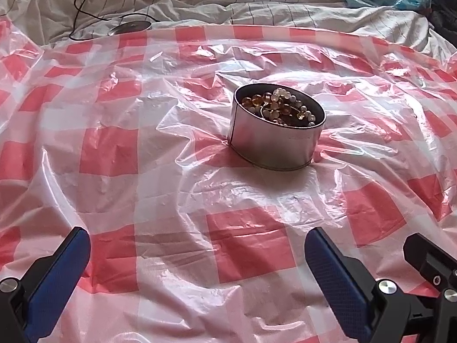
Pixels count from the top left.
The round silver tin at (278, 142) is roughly 88 mm across.
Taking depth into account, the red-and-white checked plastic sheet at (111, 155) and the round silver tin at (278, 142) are 157 mm apart.
